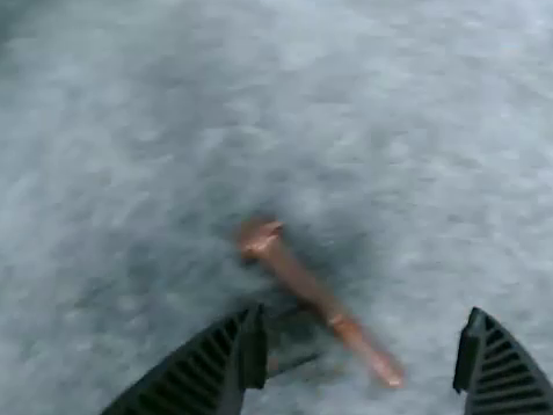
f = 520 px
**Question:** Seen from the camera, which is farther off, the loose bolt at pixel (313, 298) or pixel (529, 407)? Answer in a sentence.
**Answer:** The loose bolt at pixel (313, 298) is more distant.

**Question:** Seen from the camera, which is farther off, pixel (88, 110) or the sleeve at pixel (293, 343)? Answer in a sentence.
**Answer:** Pixel (88, 110) is more distant.

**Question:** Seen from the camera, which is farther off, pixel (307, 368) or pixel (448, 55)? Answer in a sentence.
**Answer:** Pixel (448, 55) is more distant.

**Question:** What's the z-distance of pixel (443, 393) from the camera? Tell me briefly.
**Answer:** Roughly 16.7 centimeters from the viewpoint.

